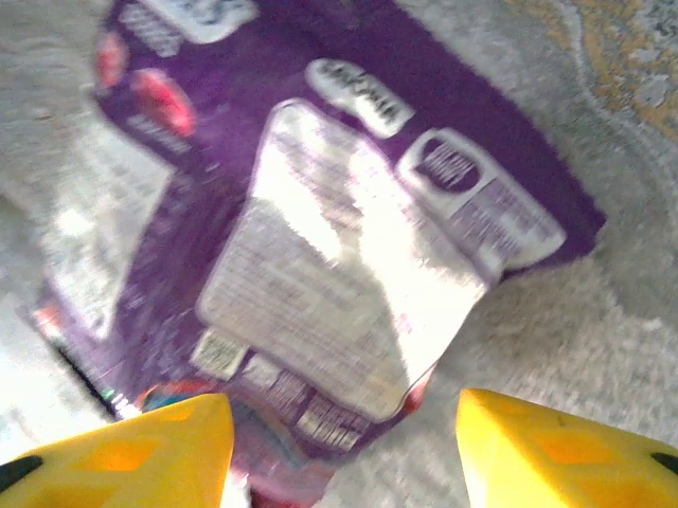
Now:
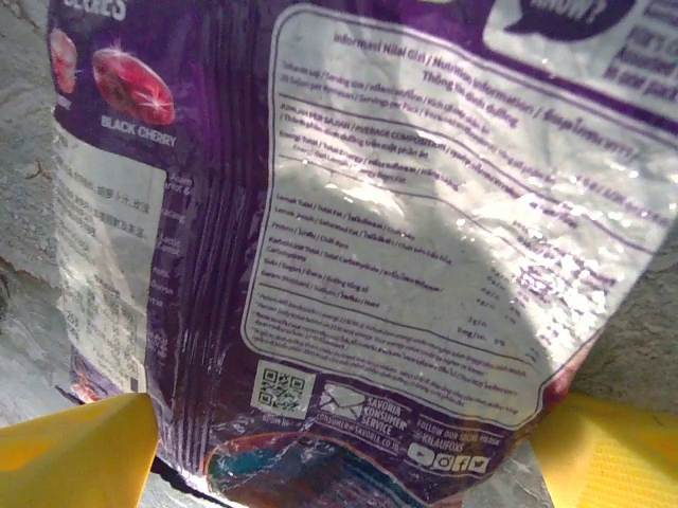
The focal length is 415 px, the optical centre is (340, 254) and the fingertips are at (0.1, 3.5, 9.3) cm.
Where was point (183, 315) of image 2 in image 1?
[153, 281]
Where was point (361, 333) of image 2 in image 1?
[288, 326]
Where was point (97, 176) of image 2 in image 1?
[114, 156]
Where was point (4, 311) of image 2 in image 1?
out of view
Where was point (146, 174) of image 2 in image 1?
[155, 167]
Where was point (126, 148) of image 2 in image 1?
[144, 144]
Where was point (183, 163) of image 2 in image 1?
[186, 169]
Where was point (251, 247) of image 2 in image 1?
[221, 244]
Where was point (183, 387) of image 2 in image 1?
[141, 334]
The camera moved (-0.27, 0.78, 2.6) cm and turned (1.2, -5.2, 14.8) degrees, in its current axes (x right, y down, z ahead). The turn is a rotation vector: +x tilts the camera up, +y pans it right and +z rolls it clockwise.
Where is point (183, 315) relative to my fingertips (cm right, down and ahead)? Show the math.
Same point in image 1: (153, 281)
Lens distortion: small
Corrected for the turn = (153, 281) rotated by (-1.2, 5.2, -14.8) degrees = (209, 329)
Parallax in x = 209 - 183 = 26 px
Pixels from centre = 209 - 340 = -131 px
Depth = (focal length · move right - pixels from centre · move ahead) / parallax = (415 · (-0.27) - (-131) · 2.6) / 26 = (-112.05 - (-340.6)) / 26 = 228.55 / 26 = 8.8 cm
Right of the camera = (x - centre x) · depth / focal length = (183 - 340) · 8.8 / 415 = -3.3 cm
Down from the camera = (y - centre y) · depth / focal length = (315 - 254) · 8.8 / 415 = 1.3 cm
Offset = (right, down, depth) - fingertips = (-3.3, 1.3, 8.8) - (0.1, 3.5, 9.3) = (-3.4, -2.2, -0.5) cm
Would the fingertips close on that exact spot? no
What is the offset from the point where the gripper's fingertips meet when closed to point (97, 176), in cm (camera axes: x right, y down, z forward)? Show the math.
Same point in image 1: (114, 156)
Lens distortion: small
Corrected for the turn = (114, 156) rotated by (-1.2, 5.2, -14.8) degrees = (146, 222)
Parallax in x = 146 - 97 = 49 px
Pixels from centre = 146 - 340 = -194 px
Depth = (focal length · move right - pixels from centre · move ahead) / parallax = (415 · (-0.27) - (-194) · 2.6) / 49 = (-112.05 - (-504.4)) / 49 = 392.35 / 49 = 8.0 cm
Right of the camera = (x - centre x) · depth / focal length = (97 - 340) · 8.0 / 415 = -4.7 cm
Down from the camera = (y - centre y) · depth / focal length = (176 - 254) · 8.0 / 415 = -1.5 cm
Offset = (right, down, depth) - fingertips = (-4.7, -1.5, 8.0) - (0.1, 3.5, 9.3) = (-4.8, -5.0, -1.3) cm
Would the fingertips close on that exact spot? no
